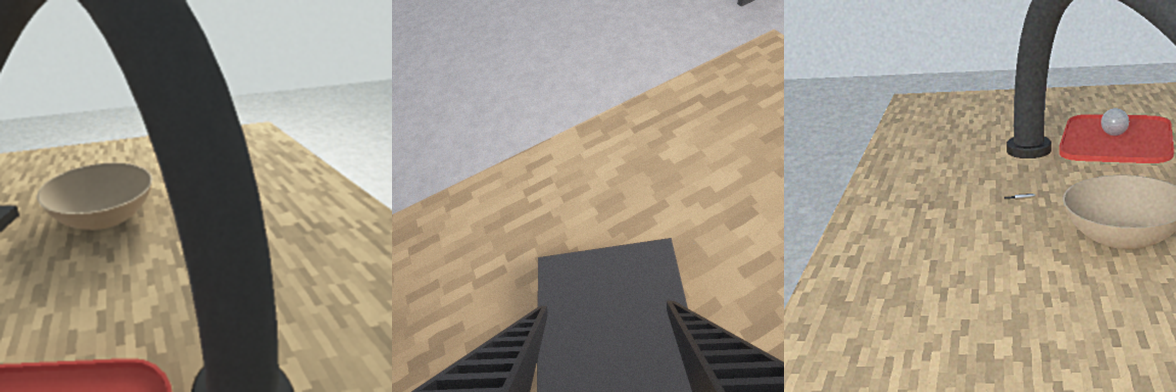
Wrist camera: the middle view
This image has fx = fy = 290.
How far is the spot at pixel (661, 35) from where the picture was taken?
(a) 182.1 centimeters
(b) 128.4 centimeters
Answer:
a
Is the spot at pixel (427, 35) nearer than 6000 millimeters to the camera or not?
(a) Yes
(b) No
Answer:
a
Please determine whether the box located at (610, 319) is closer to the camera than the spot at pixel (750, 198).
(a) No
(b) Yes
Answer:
b
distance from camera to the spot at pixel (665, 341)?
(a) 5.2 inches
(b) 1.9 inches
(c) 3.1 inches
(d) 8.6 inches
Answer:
d
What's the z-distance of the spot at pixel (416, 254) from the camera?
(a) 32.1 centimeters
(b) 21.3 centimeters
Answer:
a
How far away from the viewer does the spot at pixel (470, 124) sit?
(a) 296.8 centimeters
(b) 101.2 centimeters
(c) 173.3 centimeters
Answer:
c
